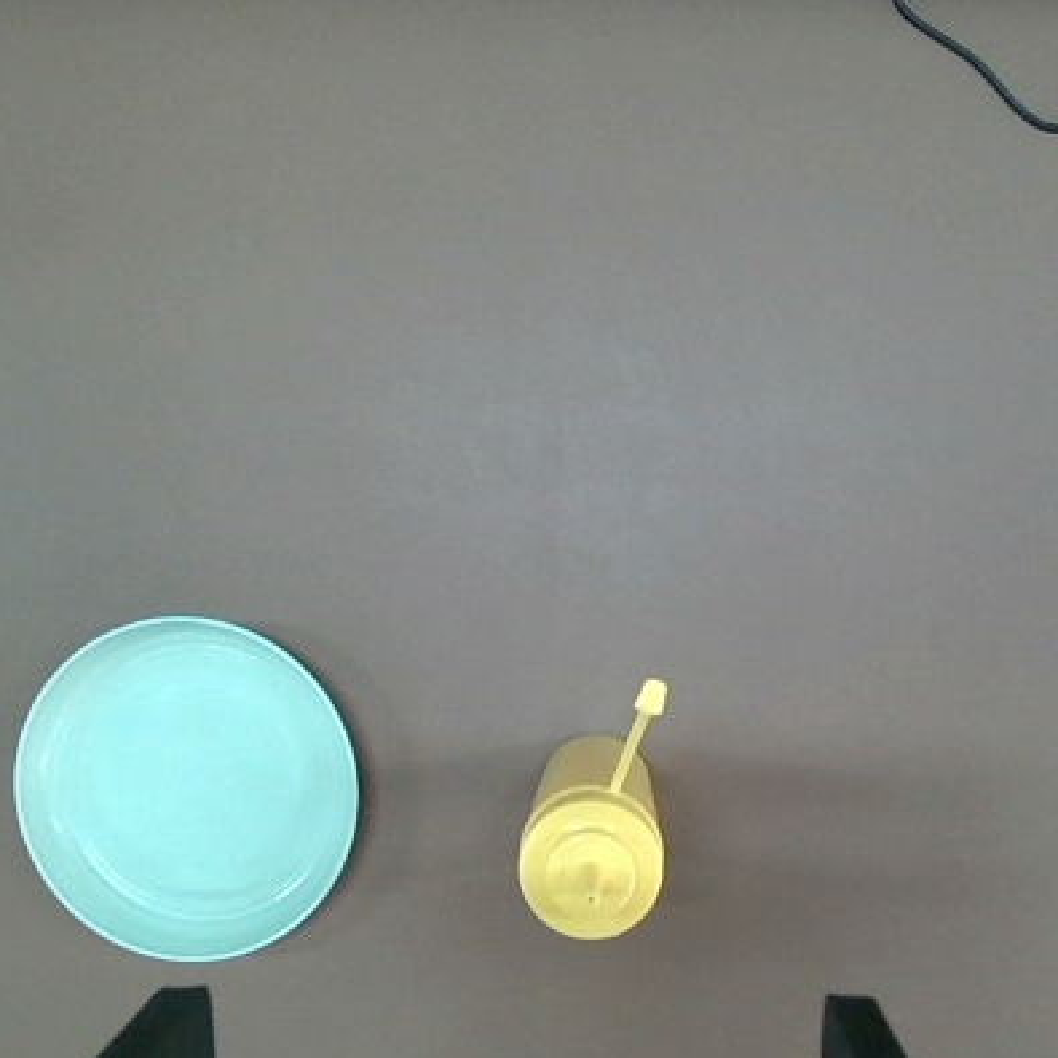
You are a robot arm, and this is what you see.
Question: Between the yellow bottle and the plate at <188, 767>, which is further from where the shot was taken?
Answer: plate

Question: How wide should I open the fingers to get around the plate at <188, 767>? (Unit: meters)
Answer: 0.198

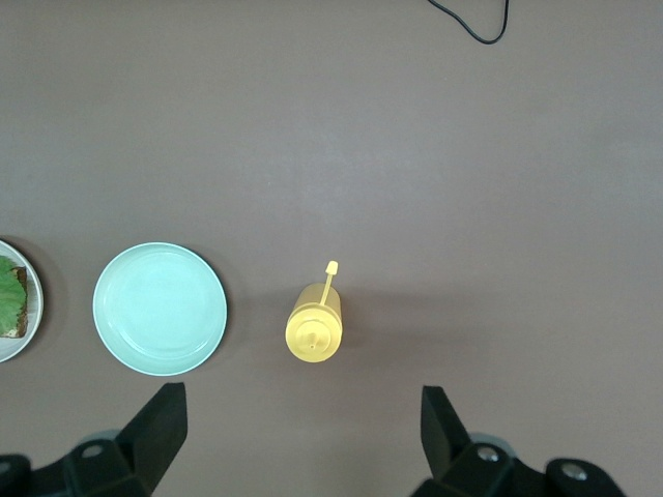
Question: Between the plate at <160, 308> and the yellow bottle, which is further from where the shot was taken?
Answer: plate

